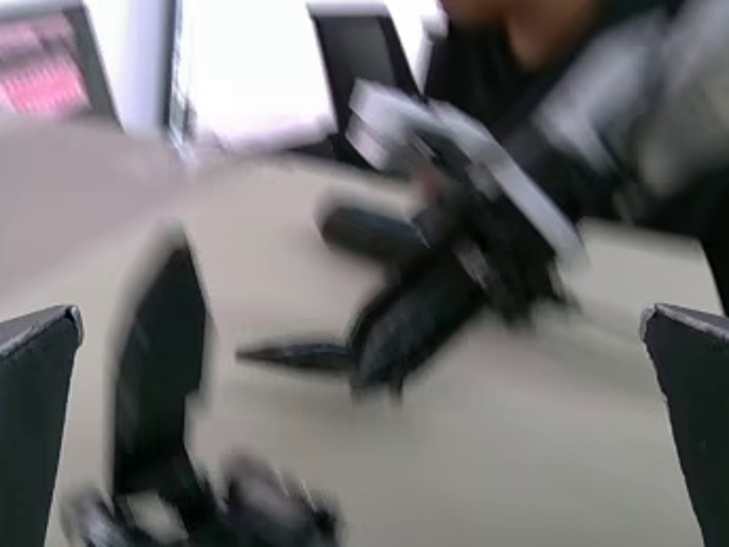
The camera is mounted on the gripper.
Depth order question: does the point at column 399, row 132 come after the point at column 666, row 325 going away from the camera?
Yes
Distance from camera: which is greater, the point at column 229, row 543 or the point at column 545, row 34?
The point at column 545, row 34
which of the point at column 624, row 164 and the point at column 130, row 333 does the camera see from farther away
The point at column 624, row 164
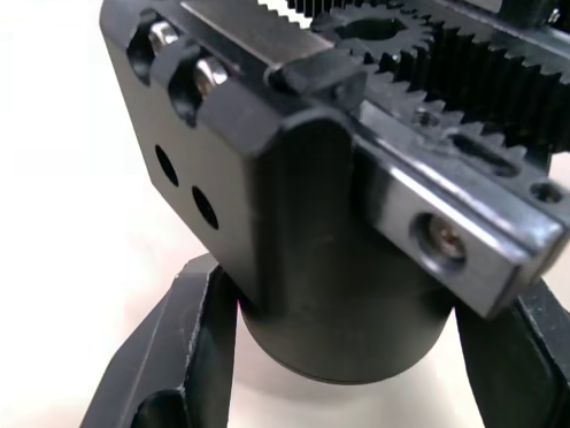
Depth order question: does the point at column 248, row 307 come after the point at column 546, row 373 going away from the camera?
Yes
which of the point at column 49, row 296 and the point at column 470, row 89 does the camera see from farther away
The point at column 49, row 296
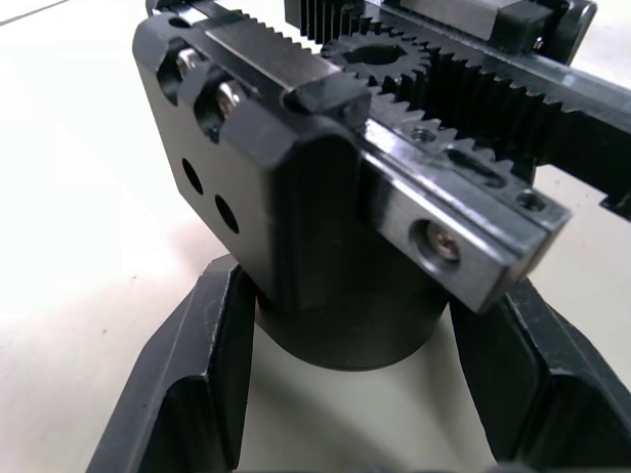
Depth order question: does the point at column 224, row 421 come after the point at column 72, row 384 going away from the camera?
No
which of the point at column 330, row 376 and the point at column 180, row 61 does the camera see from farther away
The point at column 330, row 376
